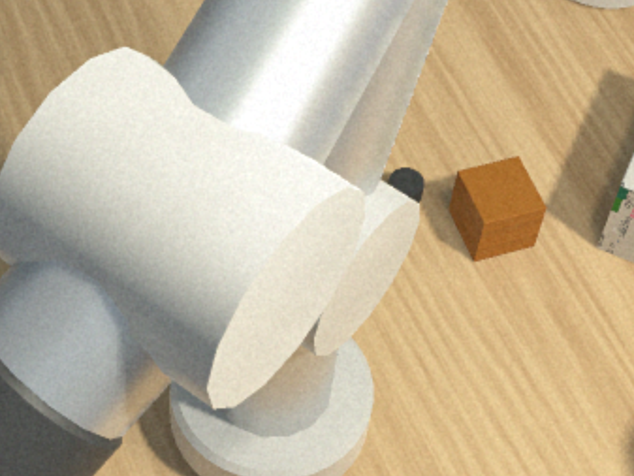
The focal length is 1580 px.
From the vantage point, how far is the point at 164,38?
112.2 cm

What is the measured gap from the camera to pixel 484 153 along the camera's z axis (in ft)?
3.555

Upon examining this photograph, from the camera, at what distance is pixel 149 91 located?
0.542m

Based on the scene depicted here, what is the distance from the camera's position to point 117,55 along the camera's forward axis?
556mm

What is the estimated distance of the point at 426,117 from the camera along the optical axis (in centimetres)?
109.8

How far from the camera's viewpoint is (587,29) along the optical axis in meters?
1.159

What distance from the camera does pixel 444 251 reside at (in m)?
1.033

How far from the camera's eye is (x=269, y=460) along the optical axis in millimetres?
898
